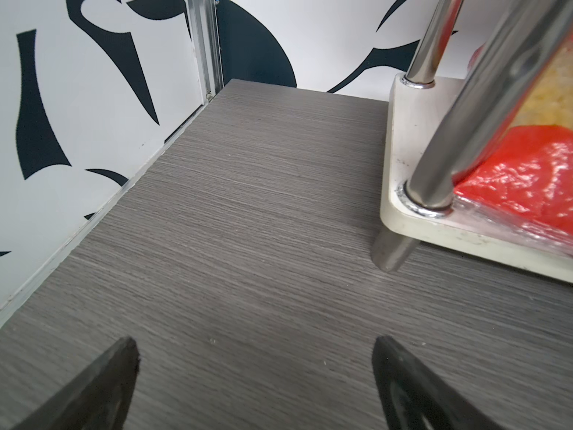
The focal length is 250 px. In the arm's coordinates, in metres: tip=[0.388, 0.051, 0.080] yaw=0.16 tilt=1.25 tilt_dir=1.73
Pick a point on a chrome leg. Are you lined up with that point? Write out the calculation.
Chrome leg: pixel (392, 247)
Spot straight below the gripper: (251, 391)
Error right in the image ≈ 0.097 m
Error up in the image ≈ 0.073 m
Image right, in the arm's axes = (cos(yaw), sin(yaw)) = (cos(0.16), sin(0.16)) = (0.987, 0.159)
Image up, in the arm's axes = (-sin(yaw), cos(yaw)) = (-0.159, 0.987)
Move = error right · image right + error up · image up = 0.097 · (0.987, 0.159) + 0.073 · (-0.159, 0.987) = (0.084, 0.087) m
Goal = tip + move = (0.388, 0.051) + (0.084, 0.087) = (0.472, 0.138) m
Distance to move = √(0.084² + 0.087²) = 0.121 m
Lined up (within 0.02 m)? 0.121 ≥ 0.02, so no
